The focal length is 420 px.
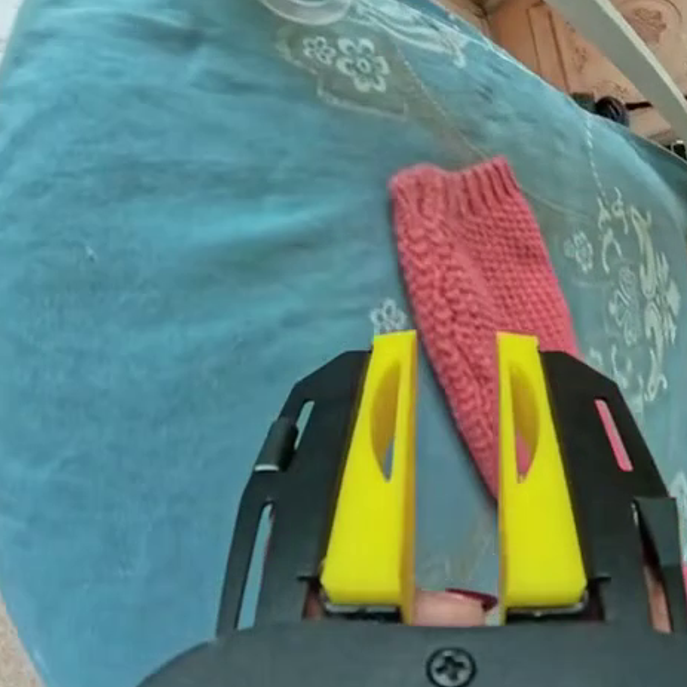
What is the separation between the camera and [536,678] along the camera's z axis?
40 mm

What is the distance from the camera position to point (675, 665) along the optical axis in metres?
0.03

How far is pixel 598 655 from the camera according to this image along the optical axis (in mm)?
40

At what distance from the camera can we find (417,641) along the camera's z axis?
4.9 cm
